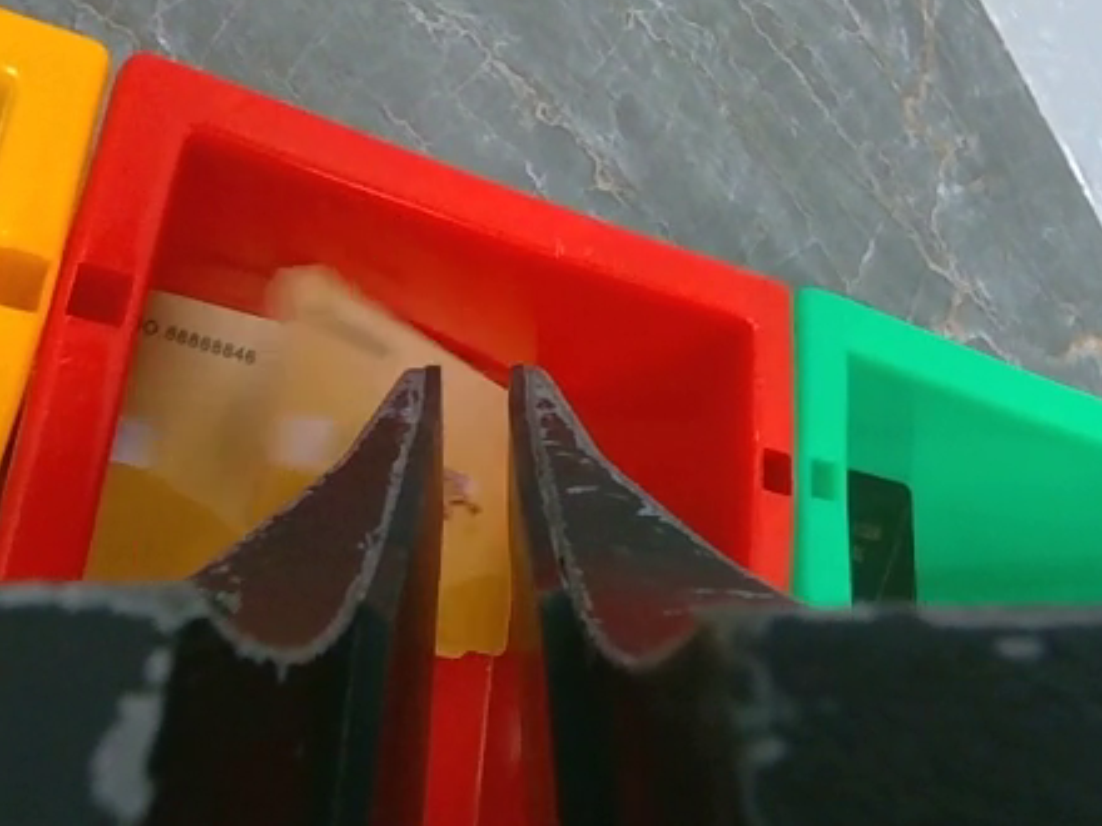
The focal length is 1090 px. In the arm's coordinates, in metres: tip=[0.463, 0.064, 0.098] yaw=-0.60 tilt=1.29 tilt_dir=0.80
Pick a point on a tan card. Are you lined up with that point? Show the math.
Tan card: at (351, 346)
Going straight down, the gripper lands at: (289, 474)
Gap right in the picture ~ 0.009 m
Gap up in the picture ~ 0.026 m
Picture right, in the arm's axes = (cos(yaw), sin(yaw)) = (cos(-0.60), sin(-0.60)) = (0.825, -0.565)
Picture up, in the arm's axes = (-sin(yaw), cos(yaw)) = (0.565, 0.825)
Move = gap right * picture right + gap up * picture up = 0.009 * (0.825, -0.565) + 0.026 * (0.565, 0.825) = (0.022, 0.016) m
Goal = tip + move = (0.463, 0.064) + (0.022, 0.016) = (0.485, 0.080) m
Distance to move = sqrt(0.022**2 + 0.016**2) = 0.027 m
Lined up (within 0.02 m)? 0.027 >= 0.02, so no
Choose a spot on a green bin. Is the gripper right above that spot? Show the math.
Green bin: at (1000, 486)
Going straight down, the gripper lands at: (289, 474)
Gap right in the picture ~ 0.165 m
Gap up in the picture ~ 0.006 m
Picture right, in the arm's axes = (cos(yaw), sin(yaw)) = (cos(-0.60), sin(-0.60)) = (0.825, -0.565)
Picture up, in the arm's axes = (-sin(yaw), cos(yaw)) = (0.565, 0.825)
Move = gap right * picture right + gap up * picture up = 0.165 * (0.825, -0.565) + 0.006 * (0.565, 0.825) = (0.140, -0.088) m
Goal = tip + move = (0.463, 0.064) + (0.140, -0.088) = (0.603, -0.024) m
Distance to move = sqrt(0.140**2 + (-0.088)**2) = 0.165 m
Lined up (within 0.02 m)? 0.165 >= 0.02, so no
